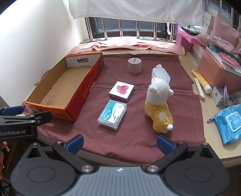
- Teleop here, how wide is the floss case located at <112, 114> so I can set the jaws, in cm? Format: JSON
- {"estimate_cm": 6}
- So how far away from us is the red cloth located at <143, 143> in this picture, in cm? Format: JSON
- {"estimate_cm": 28}
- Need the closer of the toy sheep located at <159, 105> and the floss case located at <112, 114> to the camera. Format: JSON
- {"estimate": "toy sheep"}
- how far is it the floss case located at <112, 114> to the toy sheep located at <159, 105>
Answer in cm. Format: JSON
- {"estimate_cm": 13}
